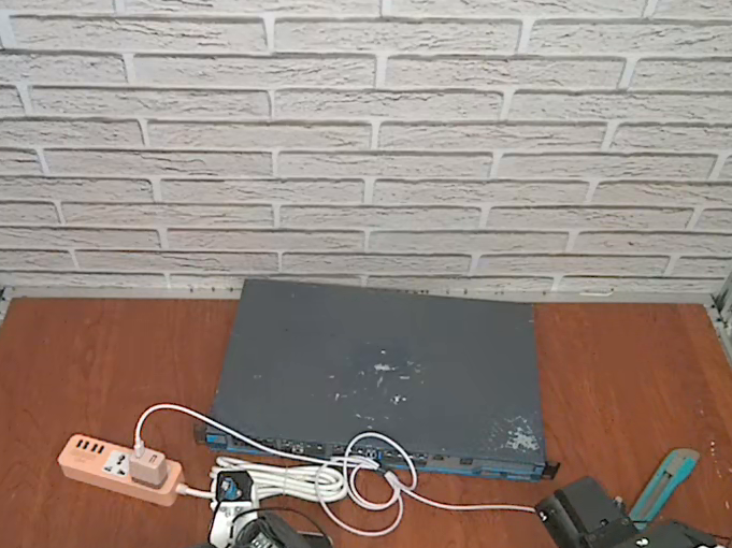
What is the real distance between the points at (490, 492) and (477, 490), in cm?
1.7
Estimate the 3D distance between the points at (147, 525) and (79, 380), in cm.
27.0
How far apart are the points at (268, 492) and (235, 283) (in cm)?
39.5
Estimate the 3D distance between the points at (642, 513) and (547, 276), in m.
0.427
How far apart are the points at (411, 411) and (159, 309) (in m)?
0.441
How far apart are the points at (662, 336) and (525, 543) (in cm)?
44.2
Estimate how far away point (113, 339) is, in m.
1.182
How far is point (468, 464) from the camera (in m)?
1.016
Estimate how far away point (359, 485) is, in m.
1.016
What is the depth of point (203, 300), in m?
1.229
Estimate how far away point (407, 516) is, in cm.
98.8
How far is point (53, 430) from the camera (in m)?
1.069
